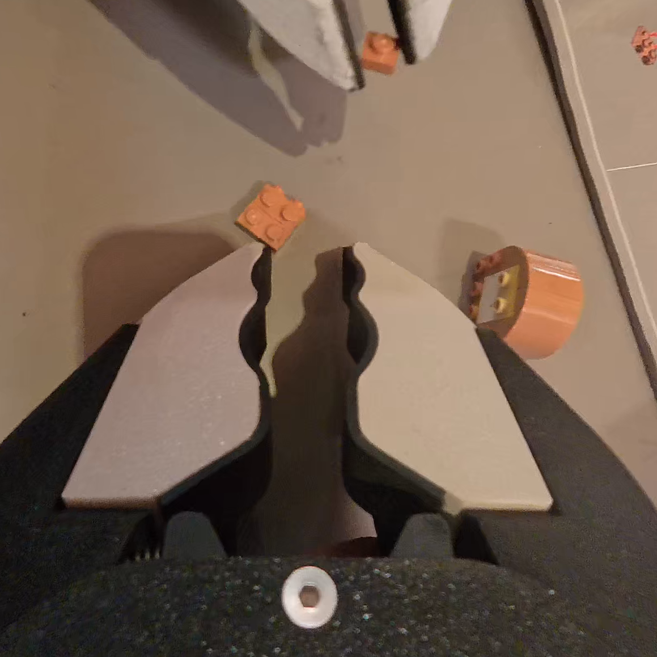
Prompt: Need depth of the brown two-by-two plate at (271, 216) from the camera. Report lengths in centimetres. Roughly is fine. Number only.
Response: 14

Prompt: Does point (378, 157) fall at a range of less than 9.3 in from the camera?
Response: yep

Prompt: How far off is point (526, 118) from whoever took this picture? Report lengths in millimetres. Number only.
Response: 169

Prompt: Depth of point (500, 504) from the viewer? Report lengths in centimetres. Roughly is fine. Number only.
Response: 7

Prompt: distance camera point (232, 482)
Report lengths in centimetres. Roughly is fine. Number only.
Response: 7

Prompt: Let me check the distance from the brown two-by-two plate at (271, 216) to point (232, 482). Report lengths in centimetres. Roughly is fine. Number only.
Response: 9

